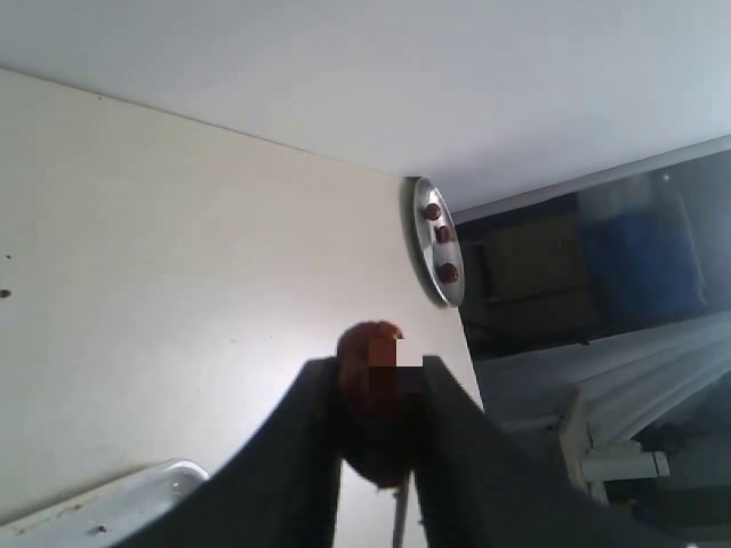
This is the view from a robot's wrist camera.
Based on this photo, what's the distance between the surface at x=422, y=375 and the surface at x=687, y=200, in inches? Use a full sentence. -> Measured point to point, the surface at x=422, y=375 and the surface at x=687, y=200 are 120 inches apart.
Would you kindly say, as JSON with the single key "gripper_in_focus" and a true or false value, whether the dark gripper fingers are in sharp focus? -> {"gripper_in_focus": false}
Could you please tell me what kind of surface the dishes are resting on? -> A plain, pale tabletop
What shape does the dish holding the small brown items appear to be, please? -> Round, seen as an oval
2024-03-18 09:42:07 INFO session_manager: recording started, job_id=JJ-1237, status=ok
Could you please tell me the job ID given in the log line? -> The job ID is JJ-1237.
